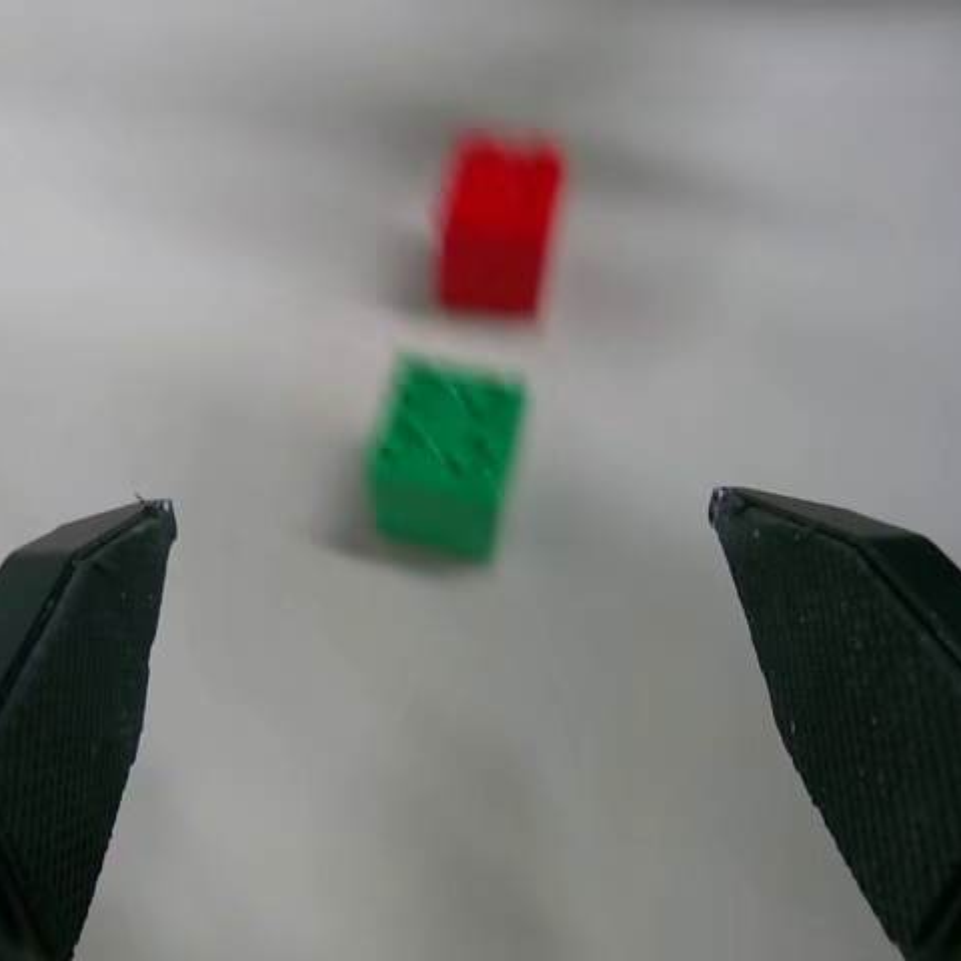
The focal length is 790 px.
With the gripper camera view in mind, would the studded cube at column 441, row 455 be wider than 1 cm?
Yes
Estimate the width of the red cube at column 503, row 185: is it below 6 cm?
Yes
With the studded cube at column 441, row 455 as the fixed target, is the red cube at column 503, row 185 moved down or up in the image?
Down
